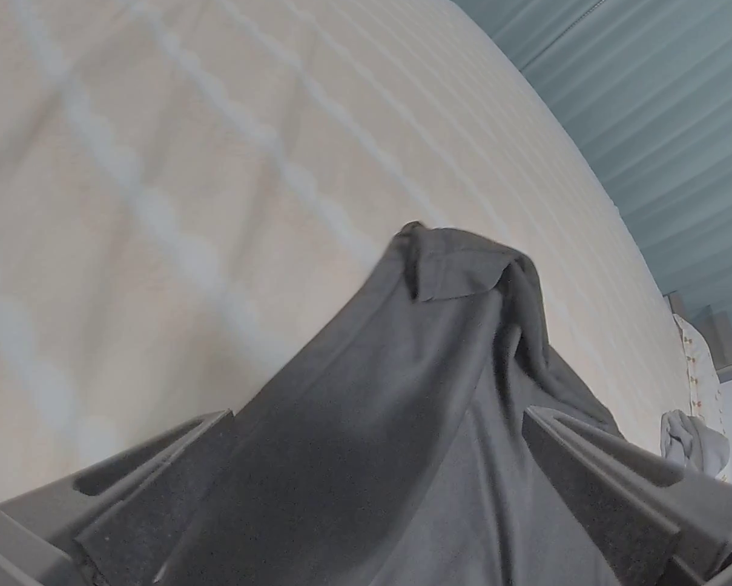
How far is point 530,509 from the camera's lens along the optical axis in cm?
17.4

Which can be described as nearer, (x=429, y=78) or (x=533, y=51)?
(x=429, y=78)

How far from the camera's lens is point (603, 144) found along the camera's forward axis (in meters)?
0.998

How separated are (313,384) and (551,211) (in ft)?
1.341

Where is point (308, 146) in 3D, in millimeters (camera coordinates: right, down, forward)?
(-36, -89, 178)

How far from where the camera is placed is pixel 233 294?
0.416 ft

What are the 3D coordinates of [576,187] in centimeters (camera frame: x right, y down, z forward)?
(44.7, -21.6, 55.7)

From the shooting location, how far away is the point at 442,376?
0.161m

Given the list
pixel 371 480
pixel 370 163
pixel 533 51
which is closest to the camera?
pixel 371 480

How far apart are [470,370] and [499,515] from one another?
96mm

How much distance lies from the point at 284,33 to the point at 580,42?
1.292 metres

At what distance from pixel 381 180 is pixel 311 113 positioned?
66 millimetres

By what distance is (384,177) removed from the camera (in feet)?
0.676

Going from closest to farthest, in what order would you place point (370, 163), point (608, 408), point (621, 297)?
point (370, 163)
point (608, 408)
point (621, 297)

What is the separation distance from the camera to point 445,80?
0.352m

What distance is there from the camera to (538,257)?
30.3cm

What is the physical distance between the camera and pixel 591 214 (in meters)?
0.552

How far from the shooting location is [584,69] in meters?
0.866

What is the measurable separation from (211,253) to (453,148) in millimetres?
250

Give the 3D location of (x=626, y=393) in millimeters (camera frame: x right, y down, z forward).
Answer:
(356, 148, 345)

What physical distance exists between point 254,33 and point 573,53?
1.318 metres

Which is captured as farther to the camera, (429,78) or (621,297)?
(621,297)

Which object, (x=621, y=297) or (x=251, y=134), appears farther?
(x=621, y=297)
